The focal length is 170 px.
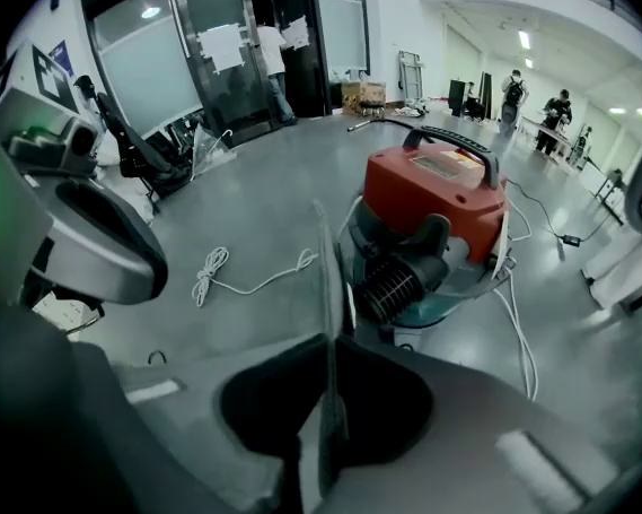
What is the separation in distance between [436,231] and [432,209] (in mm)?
22

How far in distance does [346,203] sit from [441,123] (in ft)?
7.792

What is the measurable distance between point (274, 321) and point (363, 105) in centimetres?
268.1

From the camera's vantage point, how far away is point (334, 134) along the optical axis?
151.5 cm

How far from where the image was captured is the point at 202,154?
1.351 metres

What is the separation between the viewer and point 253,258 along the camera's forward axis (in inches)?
28.06

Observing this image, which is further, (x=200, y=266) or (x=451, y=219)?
(x=200, y=266)

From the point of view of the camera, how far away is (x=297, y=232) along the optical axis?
2.497 feet

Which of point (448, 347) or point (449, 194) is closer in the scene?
point (449, 194)

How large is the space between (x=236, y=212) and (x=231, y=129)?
5.340 ft

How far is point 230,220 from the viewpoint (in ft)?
2.966

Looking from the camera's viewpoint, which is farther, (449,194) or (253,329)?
(253,329)

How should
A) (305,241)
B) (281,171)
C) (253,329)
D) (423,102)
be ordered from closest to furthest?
(253,329)
(305,241)
(281,171)
(423,102)

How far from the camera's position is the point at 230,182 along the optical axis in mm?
1207

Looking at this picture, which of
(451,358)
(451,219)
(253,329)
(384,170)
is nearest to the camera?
(451,219)

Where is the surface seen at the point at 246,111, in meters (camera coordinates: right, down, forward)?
(-0.954, -1.783, 1.623)

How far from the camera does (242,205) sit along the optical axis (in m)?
0.977

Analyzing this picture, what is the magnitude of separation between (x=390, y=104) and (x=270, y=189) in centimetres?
288.4

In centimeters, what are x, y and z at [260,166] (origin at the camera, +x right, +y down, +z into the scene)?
(-51.6, -74.6, 128.2)

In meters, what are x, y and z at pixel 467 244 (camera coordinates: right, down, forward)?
(0.154, -0.012, 0.143)

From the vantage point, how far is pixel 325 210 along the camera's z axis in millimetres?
819

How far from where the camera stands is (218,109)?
142.9 cm

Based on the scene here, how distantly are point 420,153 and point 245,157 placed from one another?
5.928 ft
